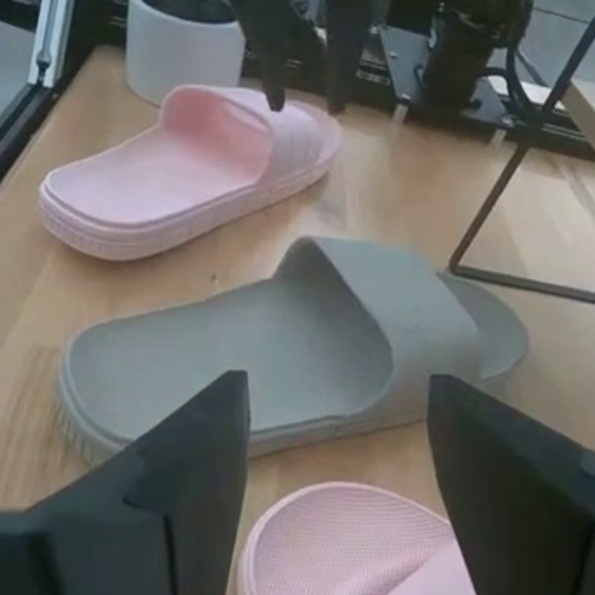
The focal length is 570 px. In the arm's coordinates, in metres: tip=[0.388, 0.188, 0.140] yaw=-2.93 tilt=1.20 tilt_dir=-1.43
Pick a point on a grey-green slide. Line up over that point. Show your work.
Grey-green slide: at (290, 358)
Where the gripper would land: below the picture
Offset right in the picture: about 0.014 m
Offset up in the picture: about 0.129 m
Picture right, in the arm's axes = (cos(yaw), sin(yaw)) = (cos(-2.93), sin(-2.93)) = (-0.978, -0.210)
Picture up, in the arm's axes = (-sin(yaw), cos(yaw)) = (0.210, -0.978)
Move = offset right * picture right + offset up * picture up = 0.014 * (-0.978, -0.210) + 0.129 * (0.210, -0.978) = (0.013, -0.129) m
Goal = tip + move = (0.388, 0.188) + (0.013, -0.129) = (0.401, 0.059) m
Distance to move = sqrt(0.013^2 + (-0.129)^2) = 0.130 m
Lined up before the move (within 0.02 m)? 0.130 >= 0.02, so no
